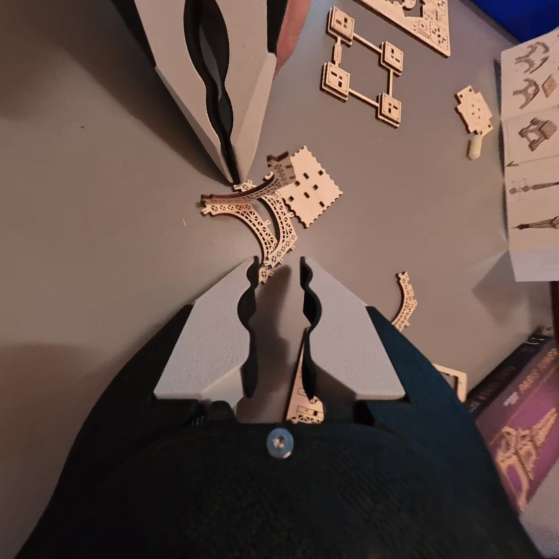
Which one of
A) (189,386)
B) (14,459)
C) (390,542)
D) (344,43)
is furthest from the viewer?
(344,43)

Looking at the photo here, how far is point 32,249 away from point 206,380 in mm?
121

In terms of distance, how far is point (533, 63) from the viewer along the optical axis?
0.28 m

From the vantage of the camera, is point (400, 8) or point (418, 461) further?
point (400, 8)

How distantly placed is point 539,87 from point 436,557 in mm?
456

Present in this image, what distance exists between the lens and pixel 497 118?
0.954 ft

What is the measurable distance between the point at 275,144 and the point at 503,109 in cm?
32.4

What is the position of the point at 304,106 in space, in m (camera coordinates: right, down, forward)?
(0.020, -0.138, 0.187)

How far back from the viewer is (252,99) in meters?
0.12

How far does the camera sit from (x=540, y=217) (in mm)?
249

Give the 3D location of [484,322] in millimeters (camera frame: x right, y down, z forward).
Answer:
(204, 43, 233)

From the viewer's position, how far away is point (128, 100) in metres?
0.14

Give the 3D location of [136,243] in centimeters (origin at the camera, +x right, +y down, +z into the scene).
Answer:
(-8.1, -2.1, 13.3)

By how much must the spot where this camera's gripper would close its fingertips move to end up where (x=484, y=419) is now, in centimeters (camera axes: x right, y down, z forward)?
(16.4, 12.7, 3.5)

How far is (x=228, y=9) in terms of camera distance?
0.331 feet

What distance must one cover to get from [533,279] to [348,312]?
0.22 metres

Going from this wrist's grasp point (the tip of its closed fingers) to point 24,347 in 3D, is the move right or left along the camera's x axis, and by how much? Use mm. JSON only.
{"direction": "left", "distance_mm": 120}

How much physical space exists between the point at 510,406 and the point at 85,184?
352mm

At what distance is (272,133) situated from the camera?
17.4 cm

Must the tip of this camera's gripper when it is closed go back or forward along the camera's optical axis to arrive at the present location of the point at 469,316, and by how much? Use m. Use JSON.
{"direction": "forward", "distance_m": 0.074}

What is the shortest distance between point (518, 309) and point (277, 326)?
280mm

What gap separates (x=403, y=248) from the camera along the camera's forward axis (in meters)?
0.21

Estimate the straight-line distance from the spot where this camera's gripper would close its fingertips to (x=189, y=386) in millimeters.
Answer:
101

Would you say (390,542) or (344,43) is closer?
(390,542)

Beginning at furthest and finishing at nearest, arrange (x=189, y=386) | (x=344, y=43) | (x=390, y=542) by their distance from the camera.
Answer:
(x=344, y=43) → (x=189, y=386) → (x=390, y=542)

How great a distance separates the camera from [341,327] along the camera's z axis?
8.3 cm

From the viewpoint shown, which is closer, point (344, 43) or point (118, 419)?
point (118, 419)
